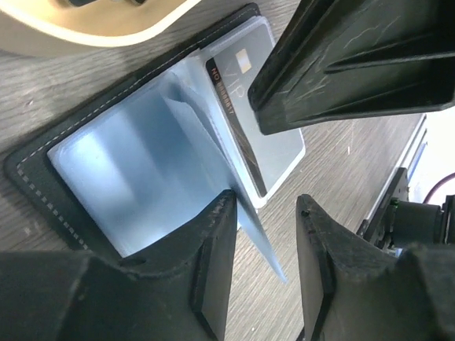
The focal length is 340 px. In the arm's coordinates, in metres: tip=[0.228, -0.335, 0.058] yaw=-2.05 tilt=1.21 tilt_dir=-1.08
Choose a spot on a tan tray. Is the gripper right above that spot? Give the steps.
Tan tray: pixel (0, 6)
Going straight down, the gripper lands at: (195, 193)
Gap right in the picture ≈ -0.098 m
Gap up in the picture ≈ 0.047 m
Picture right, in the arm's axes = (cos(yaw), sin(yaw)) = (cos(-2.05), sin(-2.05)) = (-0.461, -0.887)
Picture up, in the arm's axes = (-sin(yaw), cos(yaw)) = (0.887, -0.461)
Move = gap right × picture right + gap up × picture up = -0.098 × (-0.461, -0.887) + 0.047 × (0.887, -0.461) = (0.087, 0.065) m
Goal = tip + move = (0.228, -0.335) + (0.087, 0.065) = (0.315, -0.270) m
Distance to move = √(0.087² + 0.065²) = 0.109 m
Lined up (within 0.02 m)? 0.109 ≥ 0.02, so no
